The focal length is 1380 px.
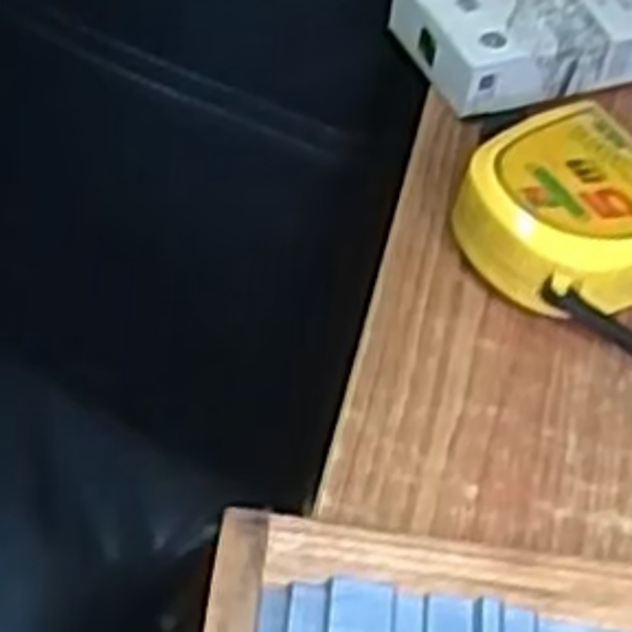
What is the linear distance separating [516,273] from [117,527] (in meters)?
0.444

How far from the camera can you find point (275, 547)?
34.4cm

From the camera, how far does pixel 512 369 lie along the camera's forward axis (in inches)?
16.58

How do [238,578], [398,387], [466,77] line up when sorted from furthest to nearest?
1. [466,77]
2. [398,387]
3. [238,578]

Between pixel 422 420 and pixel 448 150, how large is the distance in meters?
0.120

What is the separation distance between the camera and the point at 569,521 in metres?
0.386

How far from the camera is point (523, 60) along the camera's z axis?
19.31 inches

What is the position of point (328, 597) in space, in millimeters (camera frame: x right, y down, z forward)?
(3, 71, 343)

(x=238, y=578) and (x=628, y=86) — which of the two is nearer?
(x=238, y=578)

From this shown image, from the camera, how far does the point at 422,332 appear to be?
0.426 meters

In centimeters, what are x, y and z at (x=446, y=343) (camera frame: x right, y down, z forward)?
(4.0, 0.9, 42.4)

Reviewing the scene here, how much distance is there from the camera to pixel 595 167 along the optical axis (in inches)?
17.20

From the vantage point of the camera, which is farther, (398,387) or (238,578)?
(398,387)

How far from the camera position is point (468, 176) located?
0.432m

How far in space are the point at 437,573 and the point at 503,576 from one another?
0.054 feet

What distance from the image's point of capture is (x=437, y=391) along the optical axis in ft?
1.348

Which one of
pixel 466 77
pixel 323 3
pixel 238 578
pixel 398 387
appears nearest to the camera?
pixel 238 578

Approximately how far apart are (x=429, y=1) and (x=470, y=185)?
0.102 m

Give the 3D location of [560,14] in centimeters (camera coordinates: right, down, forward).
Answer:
(8.7, -10.7, 50.4)

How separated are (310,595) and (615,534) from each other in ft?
0.314

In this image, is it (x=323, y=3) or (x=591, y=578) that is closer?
(x=591, y=578)

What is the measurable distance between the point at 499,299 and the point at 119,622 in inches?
15.96

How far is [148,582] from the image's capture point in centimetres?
77.3
